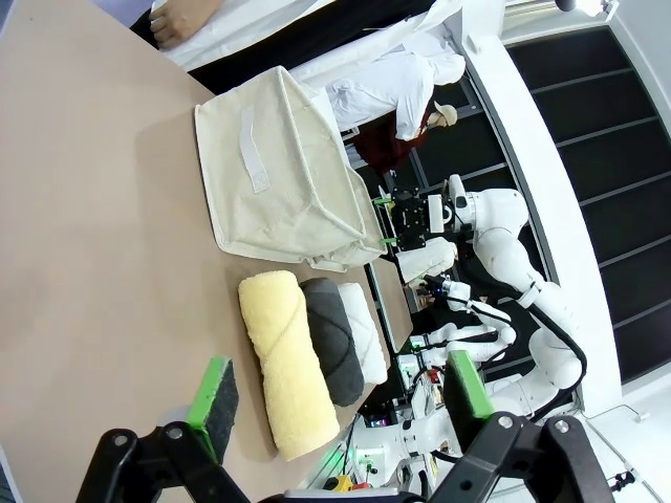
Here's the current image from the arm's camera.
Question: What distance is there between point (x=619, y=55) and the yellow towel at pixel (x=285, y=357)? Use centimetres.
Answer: 540 cm

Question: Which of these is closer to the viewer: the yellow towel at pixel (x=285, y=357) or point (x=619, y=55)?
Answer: the yellow towel at pixel (x=285, y=357)

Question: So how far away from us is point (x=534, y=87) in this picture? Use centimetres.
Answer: 374 cm

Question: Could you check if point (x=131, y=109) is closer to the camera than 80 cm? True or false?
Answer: true

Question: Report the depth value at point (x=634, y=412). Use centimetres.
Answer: 291 cm

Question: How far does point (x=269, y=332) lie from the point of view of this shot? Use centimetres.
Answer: 42 cm

